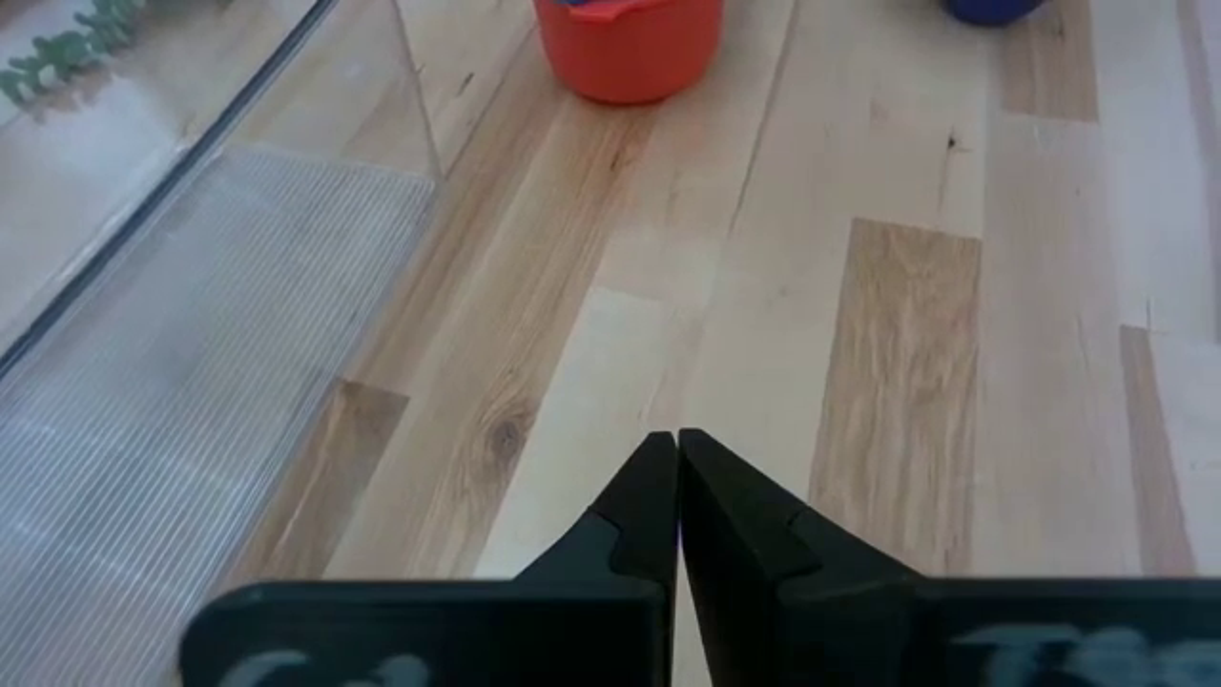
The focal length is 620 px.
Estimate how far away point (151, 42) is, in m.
0.32
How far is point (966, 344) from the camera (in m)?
0.20
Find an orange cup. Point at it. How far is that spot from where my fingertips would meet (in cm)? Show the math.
Where the fingertips would meet: pixel (673, 458), depth ≈ 11.0 cm
Orange cup: pixel (630, 48), depth ≈ 23.6 cm
Ahead = object depth - fingertip depth = 23.6 - 11.0 = 12.6 cm
Right of the fingertips ≈ -0.5 cm
Down from the fingertips ≈ -13.5 cm
Straight-line distance = √(ahead² + right² + down²) = √(12.6² + (-0.5)² + (-13.5)²) = 18.5 cm
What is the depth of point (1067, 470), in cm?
17.9
